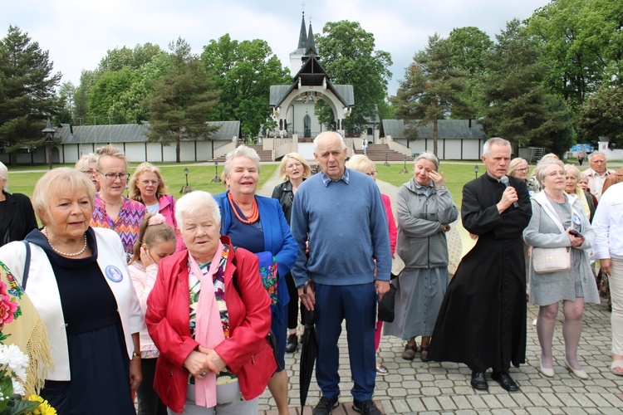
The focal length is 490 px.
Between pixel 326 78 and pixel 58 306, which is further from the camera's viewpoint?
pixel 326 78

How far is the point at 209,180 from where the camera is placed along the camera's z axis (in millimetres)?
25906

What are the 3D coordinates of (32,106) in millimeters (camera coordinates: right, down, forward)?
(-24144, -8744, 42500)

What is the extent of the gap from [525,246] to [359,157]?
2.71 m

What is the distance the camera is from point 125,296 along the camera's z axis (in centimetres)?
266

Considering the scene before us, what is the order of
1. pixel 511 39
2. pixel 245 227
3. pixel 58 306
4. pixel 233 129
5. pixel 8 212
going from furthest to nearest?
pixel 233 129
pixel 511 39
pixel 8 212
pixel 245 227
pixel 58 306

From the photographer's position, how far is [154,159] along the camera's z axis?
46219mm

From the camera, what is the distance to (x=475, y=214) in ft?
14.0

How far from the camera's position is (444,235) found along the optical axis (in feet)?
16.0

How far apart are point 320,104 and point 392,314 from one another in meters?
50.3

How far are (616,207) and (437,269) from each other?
1794mm

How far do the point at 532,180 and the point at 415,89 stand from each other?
3688 cm

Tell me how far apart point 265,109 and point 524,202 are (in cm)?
4913

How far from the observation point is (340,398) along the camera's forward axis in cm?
416

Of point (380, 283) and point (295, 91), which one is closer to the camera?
point (380, 283)

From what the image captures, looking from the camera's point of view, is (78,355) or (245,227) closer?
(78,355)

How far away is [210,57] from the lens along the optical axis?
166 feet

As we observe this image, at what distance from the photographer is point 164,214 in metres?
4.87

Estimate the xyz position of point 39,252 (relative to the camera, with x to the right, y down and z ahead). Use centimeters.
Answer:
(-134, 22, 242)

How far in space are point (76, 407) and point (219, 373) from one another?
0.74 m

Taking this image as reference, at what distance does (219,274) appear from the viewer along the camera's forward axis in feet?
9.20

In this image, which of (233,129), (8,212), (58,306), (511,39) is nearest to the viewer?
(58,306)

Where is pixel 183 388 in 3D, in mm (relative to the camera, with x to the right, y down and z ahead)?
(-711, 1008, 2736)
